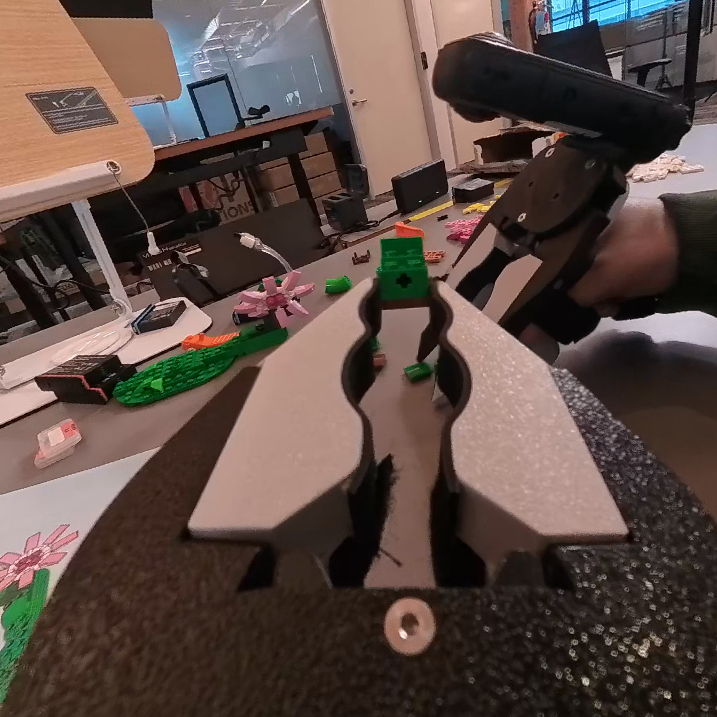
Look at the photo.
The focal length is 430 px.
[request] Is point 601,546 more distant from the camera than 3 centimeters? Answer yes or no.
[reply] yes
